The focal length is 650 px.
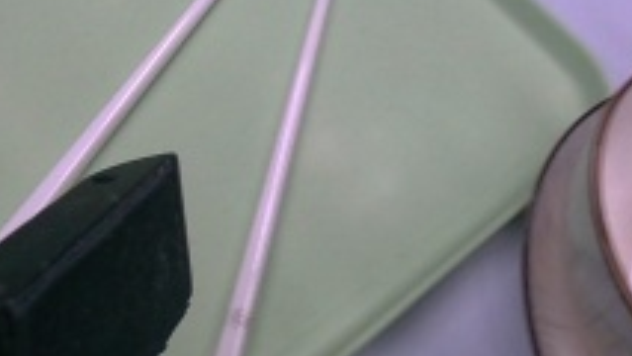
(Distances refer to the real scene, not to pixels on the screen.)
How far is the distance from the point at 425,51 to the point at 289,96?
59 mm

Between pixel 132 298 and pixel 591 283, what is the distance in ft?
0.37

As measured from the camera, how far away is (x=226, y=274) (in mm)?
202

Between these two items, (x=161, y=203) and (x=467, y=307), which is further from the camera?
(x=467, y=307)

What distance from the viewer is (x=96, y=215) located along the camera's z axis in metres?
0.08

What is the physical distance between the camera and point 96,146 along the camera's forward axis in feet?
0.72

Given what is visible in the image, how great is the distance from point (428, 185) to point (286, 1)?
0.312ft

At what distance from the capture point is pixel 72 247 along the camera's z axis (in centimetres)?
7.2

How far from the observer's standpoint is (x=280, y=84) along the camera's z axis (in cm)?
23.8

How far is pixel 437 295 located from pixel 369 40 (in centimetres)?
10.4

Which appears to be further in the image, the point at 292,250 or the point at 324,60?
the point at 324,60

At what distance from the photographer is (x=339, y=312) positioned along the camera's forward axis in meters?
0.20

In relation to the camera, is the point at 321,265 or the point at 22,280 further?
the point at 321,265

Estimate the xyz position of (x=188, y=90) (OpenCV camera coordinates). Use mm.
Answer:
(-43, -31, 232)

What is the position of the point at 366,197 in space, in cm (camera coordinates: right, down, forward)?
(1.8, 0.6, 21.9)

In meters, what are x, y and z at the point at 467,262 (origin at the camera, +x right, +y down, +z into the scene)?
(0.051, 0.028, 0.213)

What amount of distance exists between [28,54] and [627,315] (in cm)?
20.4

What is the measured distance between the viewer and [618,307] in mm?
140

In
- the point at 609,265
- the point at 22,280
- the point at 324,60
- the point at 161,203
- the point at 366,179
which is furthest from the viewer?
the point at 324,60

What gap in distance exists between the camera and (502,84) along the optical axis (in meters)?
0.25

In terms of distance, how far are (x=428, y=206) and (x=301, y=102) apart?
5.9 centimetres

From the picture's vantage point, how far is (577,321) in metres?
0.17

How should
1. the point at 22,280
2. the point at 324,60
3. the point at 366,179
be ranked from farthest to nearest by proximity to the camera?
the point at 324,60
the point at 366,179
the point at 22,280
